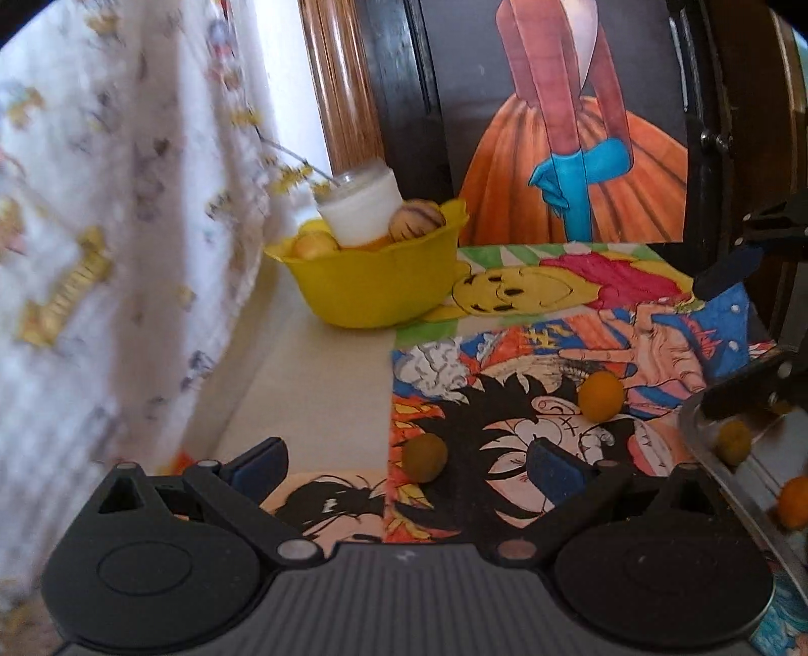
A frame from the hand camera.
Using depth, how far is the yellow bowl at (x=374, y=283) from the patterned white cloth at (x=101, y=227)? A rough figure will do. 0.23 m
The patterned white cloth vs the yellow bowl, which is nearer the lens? the patterned white cloth
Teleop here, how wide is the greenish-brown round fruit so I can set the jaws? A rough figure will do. 0.03 m
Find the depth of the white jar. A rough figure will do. 0.32 m
